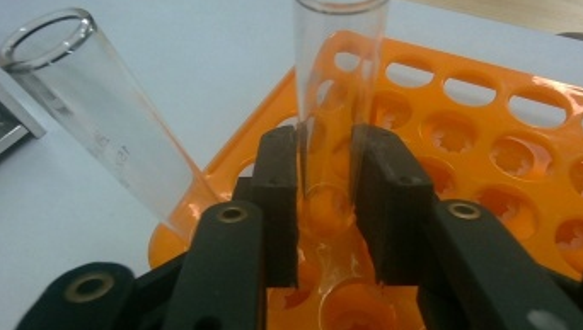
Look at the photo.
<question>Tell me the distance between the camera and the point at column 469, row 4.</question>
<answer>27.7 centimeters, roughly.</answer>
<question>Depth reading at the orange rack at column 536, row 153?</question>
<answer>About 11.4 centimeters.</answer>
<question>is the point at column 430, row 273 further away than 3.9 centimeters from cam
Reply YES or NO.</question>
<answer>YES</answer>
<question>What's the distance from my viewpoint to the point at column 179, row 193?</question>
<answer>I'd say 8.8 centimeters.</answer>
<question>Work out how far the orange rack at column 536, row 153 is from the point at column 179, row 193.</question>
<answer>That's roughly 10.7 centimeters.</answer>
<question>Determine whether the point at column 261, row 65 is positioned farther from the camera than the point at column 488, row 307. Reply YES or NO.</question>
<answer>YES</answer>
